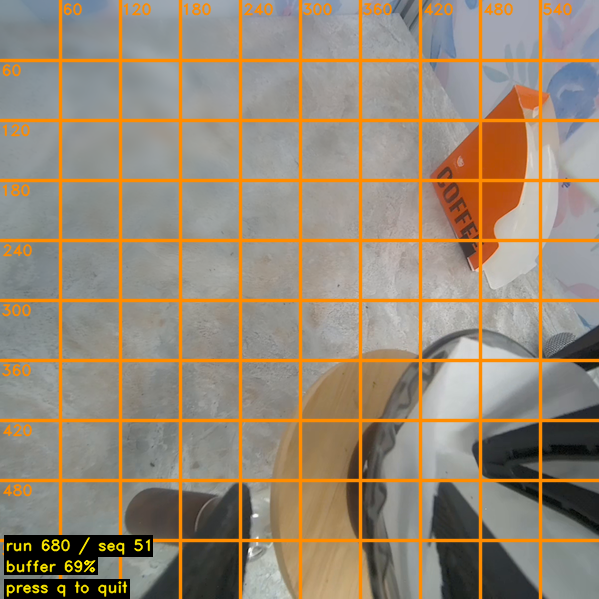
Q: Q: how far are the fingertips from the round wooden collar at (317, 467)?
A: ~48 millimeters
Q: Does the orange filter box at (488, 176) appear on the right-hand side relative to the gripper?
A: Yes
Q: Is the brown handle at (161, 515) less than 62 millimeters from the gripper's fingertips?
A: No
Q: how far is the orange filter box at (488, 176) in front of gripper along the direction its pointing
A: ~313 millimeters
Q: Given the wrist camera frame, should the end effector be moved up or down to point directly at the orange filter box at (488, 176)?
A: Up
